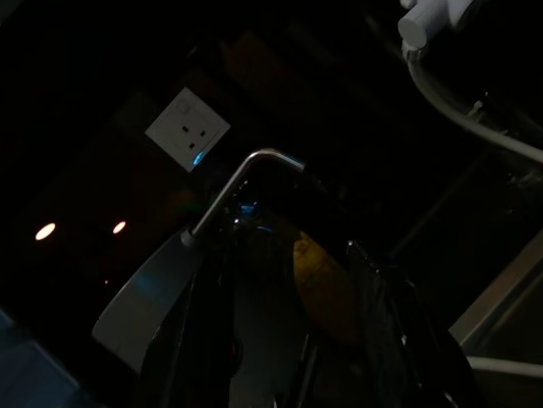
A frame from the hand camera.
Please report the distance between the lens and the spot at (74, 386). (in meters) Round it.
The depth is 0.41m.

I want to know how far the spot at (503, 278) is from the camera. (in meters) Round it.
Its depth is about 0.41m.

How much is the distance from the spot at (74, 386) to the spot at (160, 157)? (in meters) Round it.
I'd say 0.27m.

